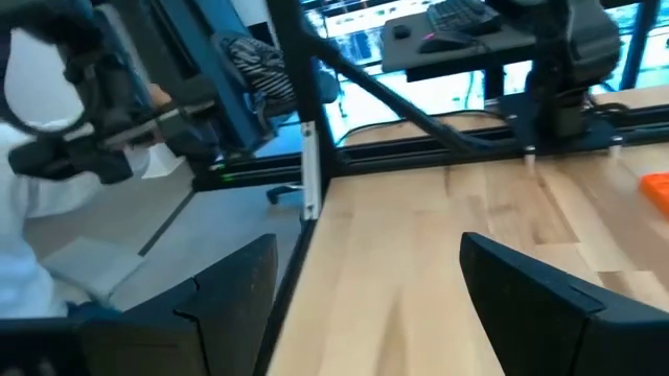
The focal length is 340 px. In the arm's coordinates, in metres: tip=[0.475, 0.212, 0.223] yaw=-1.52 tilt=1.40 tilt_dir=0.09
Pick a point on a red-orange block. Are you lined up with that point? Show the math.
Red-orange block: pixel (653, 193)
Spot straight below the gripper: below the picture
Gap right in the picture ≈ 0.305 m
Gap up in the picture ≈ 0.240 m
Picture right, in the arm's axes = (cos(yaw), sin(yaw)) = (cos(-1.52), sin(-1.52)) = (0.051, -0.999)
Picture up, in the arm's axes = (-sin(yaw), cos(yaw)) = (0.999, 0.051)
Move = gap right × picture right + gap up × picture up = 0.305 × (0.051, -0.999) + 0.240 × (0.999, 0.051) = (0.255, -0.292) m
New position = tip + move = (0.475, 0.212) + (0.255, -0.292) = (0.730, -0.080) m
Distance to move = √(0.255² + (-0.292)²) = 0.388 m
Lined up (within 0.02 m)? 0.388 ≥ 0.02, so no
